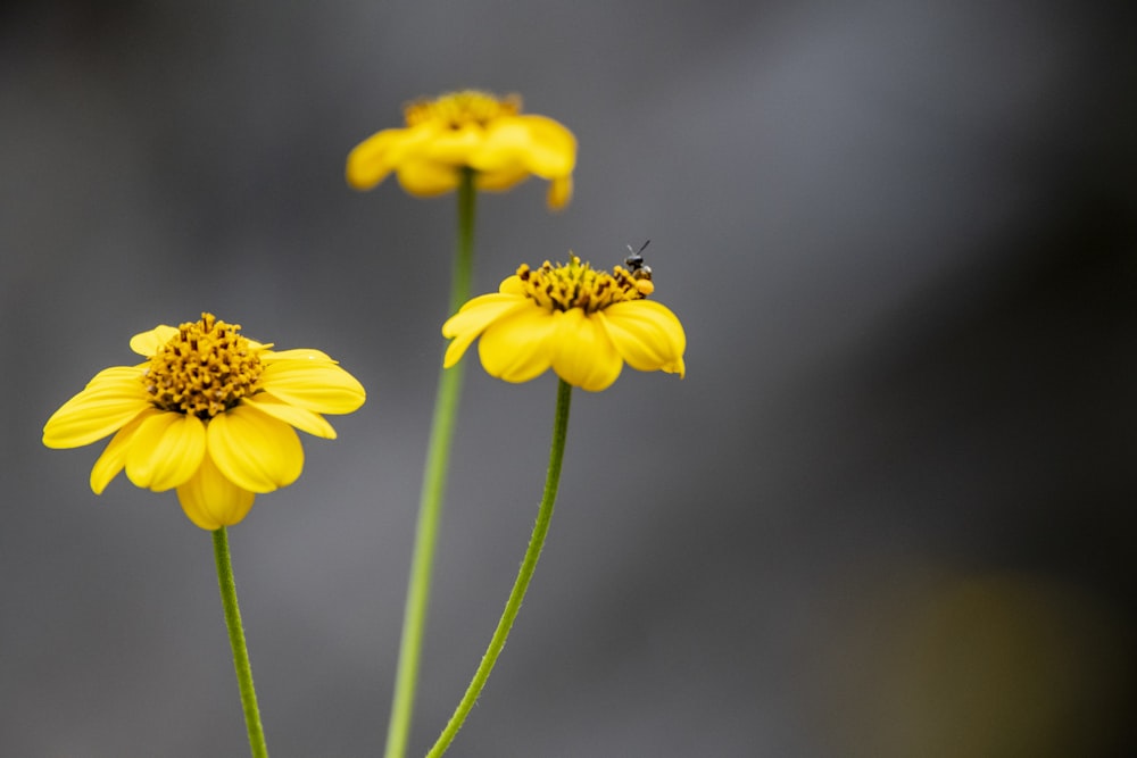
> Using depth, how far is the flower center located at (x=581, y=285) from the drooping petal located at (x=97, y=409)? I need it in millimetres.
48 mm.
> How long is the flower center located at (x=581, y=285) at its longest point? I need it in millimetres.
13 mm.
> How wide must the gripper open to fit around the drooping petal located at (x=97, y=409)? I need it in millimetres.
5 mm.
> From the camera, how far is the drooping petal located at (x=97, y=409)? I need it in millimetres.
132 mm.
